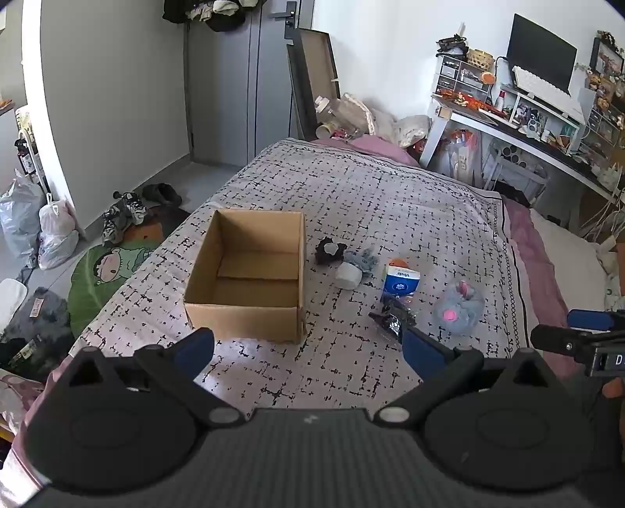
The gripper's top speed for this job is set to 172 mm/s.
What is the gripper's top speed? 172 mm/s
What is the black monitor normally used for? Displaying a computer's screen
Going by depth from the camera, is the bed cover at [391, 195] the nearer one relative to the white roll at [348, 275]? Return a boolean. false
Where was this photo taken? It was taken in a cluttered bedroom.
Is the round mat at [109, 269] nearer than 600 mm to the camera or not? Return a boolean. false
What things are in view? Cardboard box, bed, small items, desk, monitor, shoes, plastic bags, green rug, robot grippers
